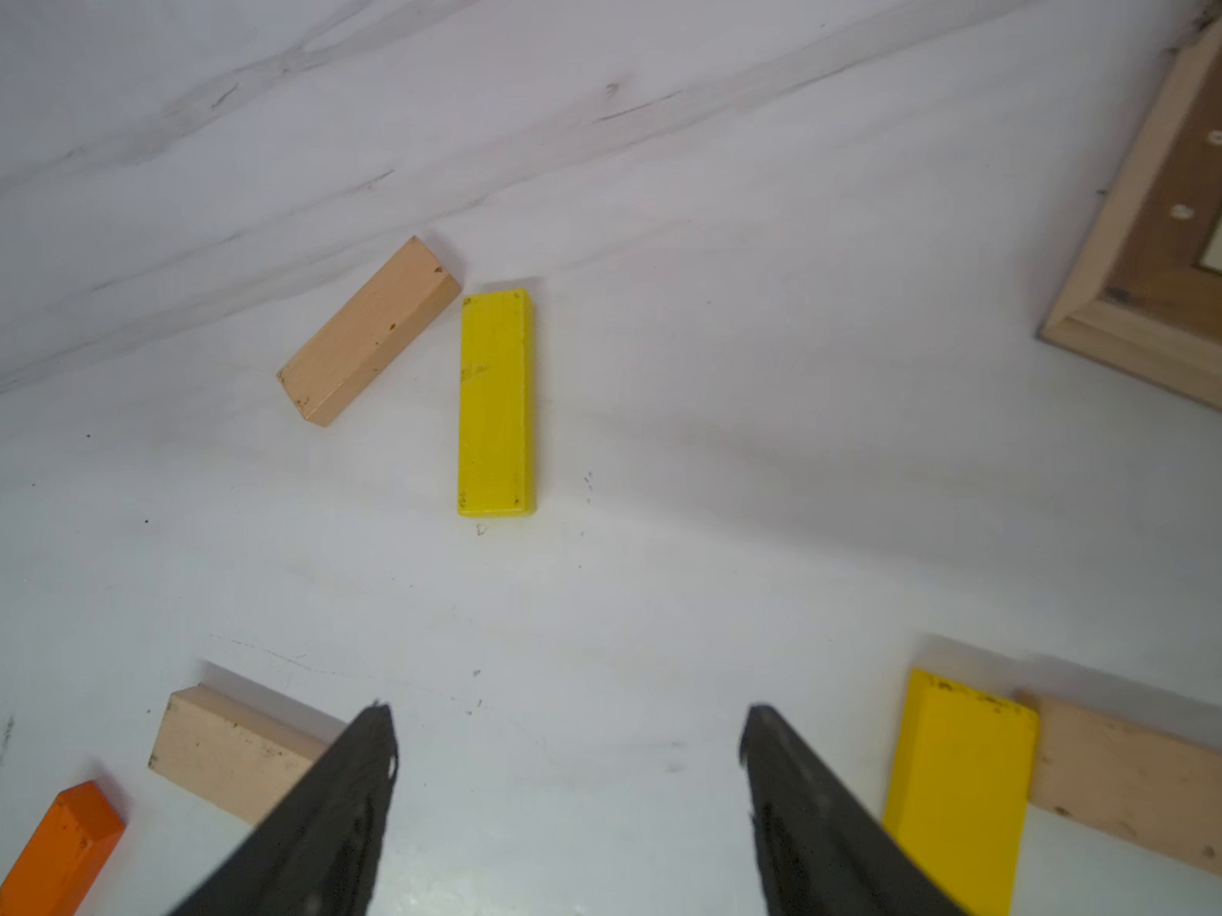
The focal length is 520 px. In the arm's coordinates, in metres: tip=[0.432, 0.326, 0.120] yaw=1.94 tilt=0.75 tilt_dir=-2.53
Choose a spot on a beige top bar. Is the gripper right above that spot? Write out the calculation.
Beige top bar: pixel (1173, 797)
Spot straight below the gripper: (630, 667)
Offset right in the picture ≈ 0.149 m
Offset up in the picture ≈ -0.025 m
Picture right, in the arm's axes = (cos(yaw), sin(yaw)) = (cos(1.94), sin(1.94)) = (-0.361, 0.933)
Picture up, in the arm's axes = (-sin(yaw), cos(yaw)) = (-0.933, -0.361)
Move = offset right × picture right + offset up × picture up = 0.149 × (-0.361, 0.933) + (-0.025) × (-0.933, -0.361) = (-0.030, 0.148) m
New position = tip + move = (0.432, 0.326) + (-0.030, 0.148) = (0.402, 0.474) m
Length of the move = √((-0.030)² + 0.148²) = 0.151 m
Lined up (within 0.02 m)? 0.151 ≥ 0.02, so no
